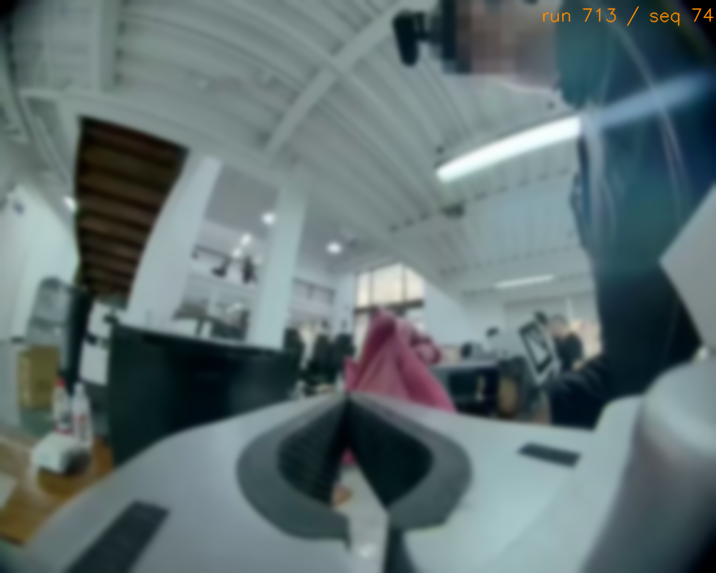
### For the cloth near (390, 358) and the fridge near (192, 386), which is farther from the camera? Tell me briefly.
That's the fridge.

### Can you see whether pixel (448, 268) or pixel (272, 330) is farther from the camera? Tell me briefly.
Pixel (448, 268), by depth.

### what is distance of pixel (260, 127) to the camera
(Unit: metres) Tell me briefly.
Roughly 1.33m.

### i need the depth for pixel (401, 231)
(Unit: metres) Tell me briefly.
2.71m from the camera.

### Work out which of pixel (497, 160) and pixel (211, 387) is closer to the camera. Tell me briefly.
Pixel (211, 387) is the nearer one.

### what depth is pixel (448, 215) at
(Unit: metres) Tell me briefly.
1.81m from the camera.

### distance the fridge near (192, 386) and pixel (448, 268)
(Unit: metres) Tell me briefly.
Approximately 4.21m.

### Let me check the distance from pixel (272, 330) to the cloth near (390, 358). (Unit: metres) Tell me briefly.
Somewhere around 1.34m.

